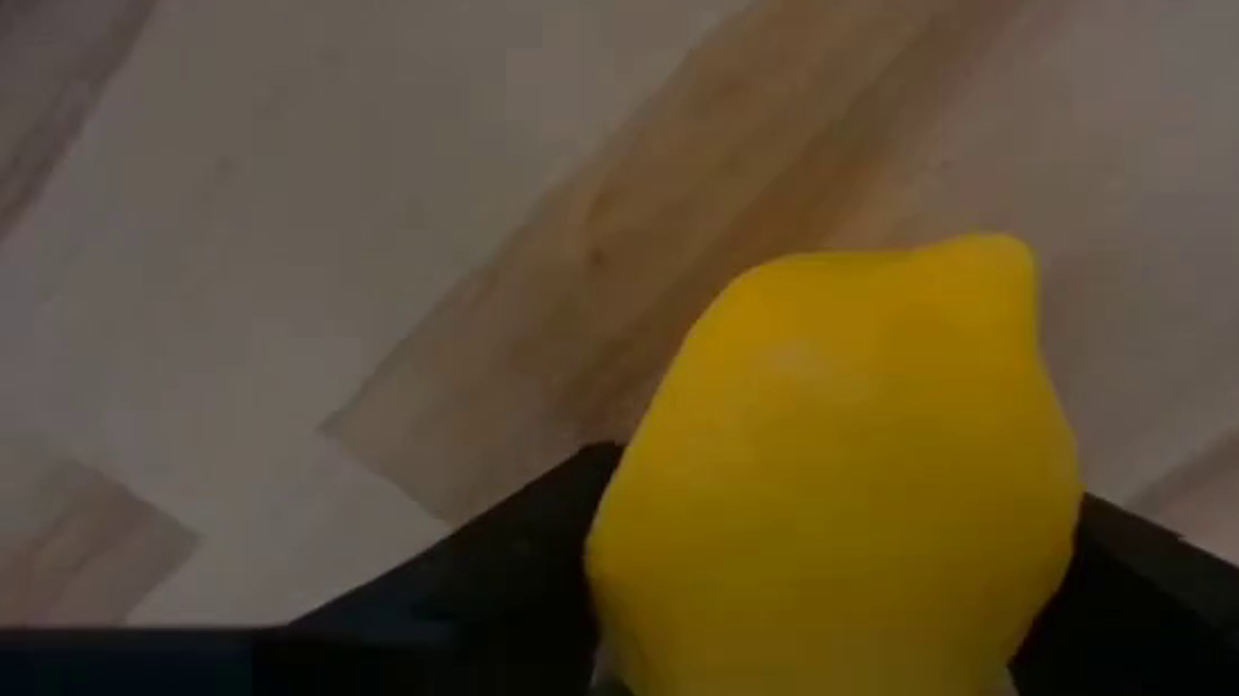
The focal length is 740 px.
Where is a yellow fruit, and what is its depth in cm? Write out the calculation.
Position in the image: (831, 538)
Endpoints: (591, 535), (1076, 482)
Size in the image = sqrt((1076 - 591)^2 + (535 - 482)^2) = 488 px
Actual size: about 5.0 cm
Distance from the camera = focal length * actual size / size in the image = 740 * 5.0 / 488 = 7.6 cm
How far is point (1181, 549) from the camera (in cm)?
7.3
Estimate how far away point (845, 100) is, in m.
0.09
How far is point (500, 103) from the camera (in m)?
0.09
